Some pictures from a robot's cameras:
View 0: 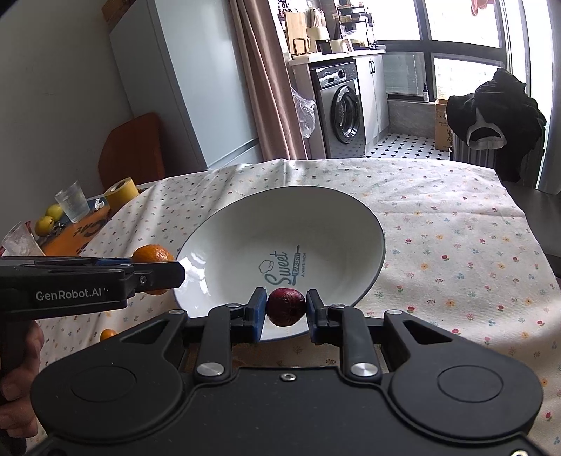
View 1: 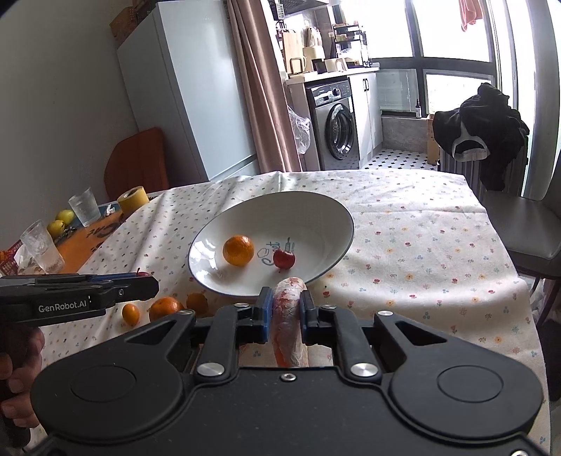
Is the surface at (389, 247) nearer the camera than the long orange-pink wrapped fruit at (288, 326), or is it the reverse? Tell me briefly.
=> The long orange-pink wrapped fruit at (288, 326) sits closer.
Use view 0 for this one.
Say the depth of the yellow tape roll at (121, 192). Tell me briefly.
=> Roughly 0.490 m.
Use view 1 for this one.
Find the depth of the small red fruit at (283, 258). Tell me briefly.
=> Maybe 0.296 m.
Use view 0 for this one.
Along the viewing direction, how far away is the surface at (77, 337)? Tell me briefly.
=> 0.233 m from the camera.
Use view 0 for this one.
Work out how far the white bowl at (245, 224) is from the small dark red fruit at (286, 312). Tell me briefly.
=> The distance is about 0.205 m.
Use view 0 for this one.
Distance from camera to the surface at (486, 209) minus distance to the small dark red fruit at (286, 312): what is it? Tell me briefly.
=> by 0.144 m
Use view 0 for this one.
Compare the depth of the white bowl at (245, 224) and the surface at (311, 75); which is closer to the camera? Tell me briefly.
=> The white bowl at (245, 224), I think.
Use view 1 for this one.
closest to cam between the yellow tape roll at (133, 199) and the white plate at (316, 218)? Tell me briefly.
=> The white plate, by the look of it.
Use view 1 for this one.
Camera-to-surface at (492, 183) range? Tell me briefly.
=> That's 0.862 m.
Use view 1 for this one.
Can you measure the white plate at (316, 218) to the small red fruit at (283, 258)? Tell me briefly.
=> Around 0.088 m, point to point.
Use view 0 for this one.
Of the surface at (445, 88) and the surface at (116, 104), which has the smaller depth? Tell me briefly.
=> The surface at (116, 104), it seems.
